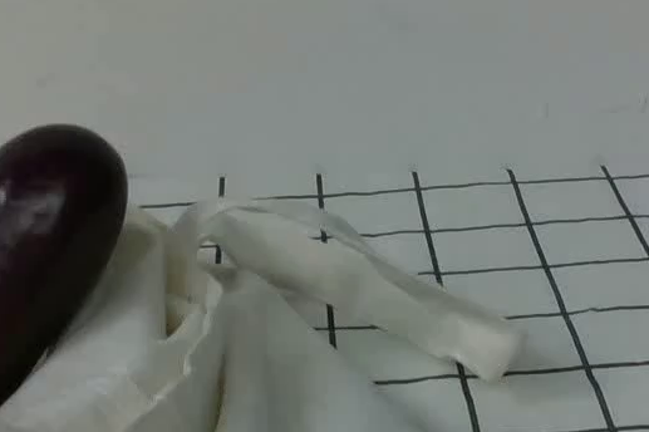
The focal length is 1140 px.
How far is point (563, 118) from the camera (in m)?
0.598
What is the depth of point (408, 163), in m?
0.609
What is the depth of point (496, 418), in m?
0.428
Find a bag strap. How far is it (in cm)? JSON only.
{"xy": [262, 230], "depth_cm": 48.3}
